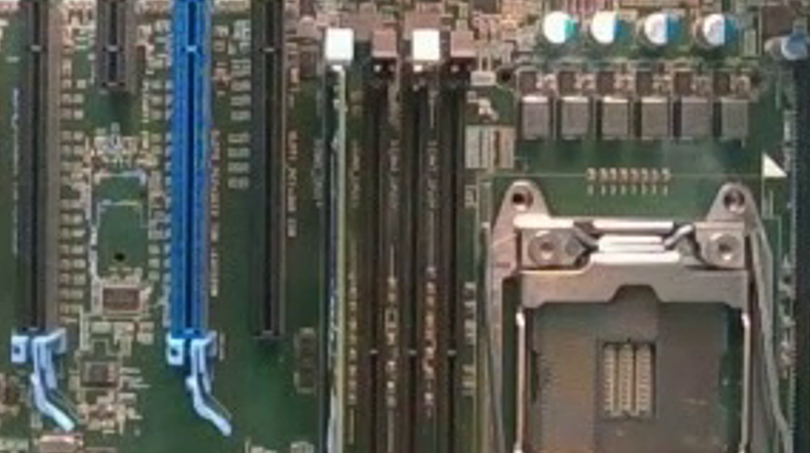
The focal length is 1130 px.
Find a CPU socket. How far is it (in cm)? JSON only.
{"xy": [626, 408], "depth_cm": 30.0}
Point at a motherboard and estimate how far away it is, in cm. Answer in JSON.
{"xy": [278, 209], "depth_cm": 30.1}
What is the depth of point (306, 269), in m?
0.305
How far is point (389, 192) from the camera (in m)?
0.303
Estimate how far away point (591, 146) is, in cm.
30.2
